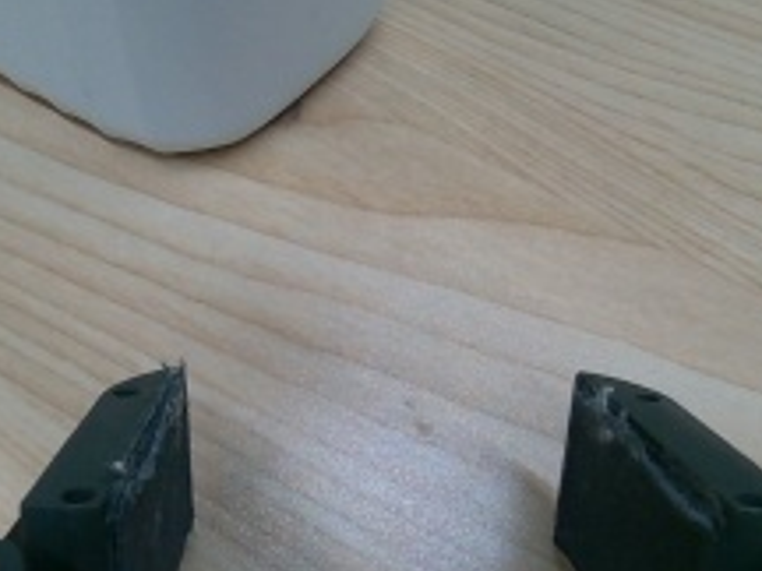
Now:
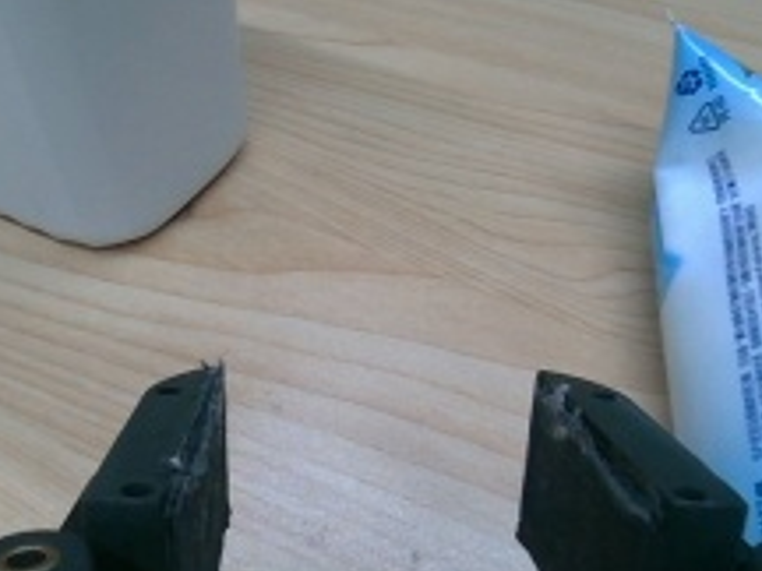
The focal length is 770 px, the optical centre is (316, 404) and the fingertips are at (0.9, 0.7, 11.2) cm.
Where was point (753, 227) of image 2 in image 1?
out of view
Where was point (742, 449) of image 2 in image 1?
out of view
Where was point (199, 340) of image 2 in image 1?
[309, 309]
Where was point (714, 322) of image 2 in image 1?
out of view
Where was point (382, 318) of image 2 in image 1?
[576, 302]
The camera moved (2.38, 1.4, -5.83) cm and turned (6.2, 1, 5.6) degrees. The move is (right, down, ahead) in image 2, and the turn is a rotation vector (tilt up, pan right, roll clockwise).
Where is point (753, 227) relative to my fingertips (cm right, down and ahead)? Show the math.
Match in image 1: out of view, so can't triangulate
Depth ≈ 15.8 cm
Right of the camera = (x - centre x) × depth / focal length = (753 - 316) × 15.8 / 770 = 9.0 cm
Down from the camera = (y - centre y) × depth / focal length = (227 - 404) × 15.8 / 770 = -3.6 cm
Offset = (right, down, depth) - fingertips = (9.0, -3.6, 15.8) - (0.9, 0.7, 11.2) = (8.1, -4.3, 4.6) cm
If I closed now, would that point be between the fingertips? no
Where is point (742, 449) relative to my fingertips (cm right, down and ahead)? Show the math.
Match in image 1: out of view, so can't triangulate
Depth ≈ 13.0 cm
Right of the camera = (x - centre x) × depth / focal length = (742 - 316) × 13.0 / 770 = 7.2 cm
Down from the camera = (y - centre y) × depth / focal length = (449 - 404) × 13.0 / 770 = 0.8 cm
Offset = (right, down, depth) - fingertips = (7.2, 0.8, 13.0) - (0.9, 0.7, 11.2) = (6.3, 0.1, 1.8) cm
If I closed now, would that point be between the fingertips? no
